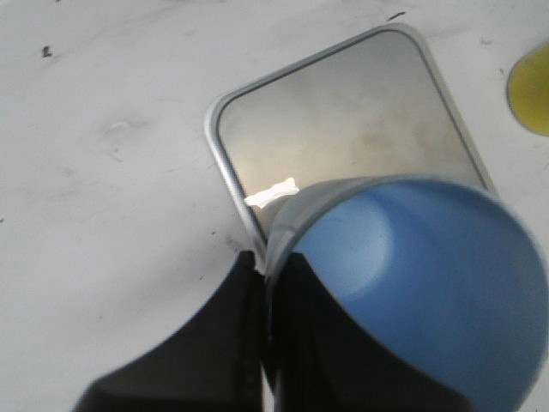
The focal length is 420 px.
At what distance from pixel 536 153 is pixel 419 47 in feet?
0.403

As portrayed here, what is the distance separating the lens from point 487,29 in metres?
0.305

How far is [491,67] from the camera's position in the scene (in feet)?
0.992

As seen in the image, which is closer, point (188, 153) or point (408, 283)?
point (408, 283)

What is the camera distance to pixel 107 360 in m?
0.261

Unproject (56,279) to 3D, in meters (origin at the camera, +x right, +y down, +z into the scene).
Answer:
(-0.135, 0.057, 0.262)

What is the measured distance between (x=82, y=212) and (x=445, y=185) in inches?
8.42

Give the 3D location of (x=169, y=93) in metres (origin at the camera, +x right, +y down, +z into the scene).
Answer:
(-0.070, -0.062, 0.279)

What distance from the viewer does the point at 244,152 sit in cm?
24.2

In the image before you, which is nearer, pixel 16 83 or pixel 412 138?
pixel 412 138

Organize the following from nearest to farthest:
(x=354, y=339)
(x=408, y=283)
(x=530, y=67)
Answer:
(x=354, y=339)
(x=408, y=283)
(x=530, y=67)

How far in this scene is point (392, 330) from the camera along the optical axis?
173mm

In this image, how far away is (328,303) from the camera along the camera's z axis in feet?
0.303

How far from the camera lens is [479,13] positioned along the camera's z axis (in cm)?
30.6

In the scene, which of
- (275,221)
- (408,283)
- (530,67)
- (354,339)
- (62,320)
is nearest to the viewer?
(354,339)

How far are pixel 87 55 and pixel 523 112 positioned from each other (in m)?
0.295

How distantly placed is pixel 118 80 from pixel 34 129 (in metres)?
0.061

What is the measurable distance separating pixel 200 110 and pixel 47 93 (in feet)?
0.318

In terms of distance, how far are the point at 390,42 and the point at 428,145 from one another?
0.217ft

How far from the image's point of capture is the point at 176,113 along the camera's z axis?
0.278m

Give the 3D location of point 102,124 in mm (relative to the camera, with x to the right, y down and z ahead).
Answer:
(-112, -40, 274)

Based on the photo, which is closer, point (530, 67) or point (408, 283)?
point (408, 283)

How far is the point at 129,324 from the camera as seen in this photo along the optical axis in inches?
10.40
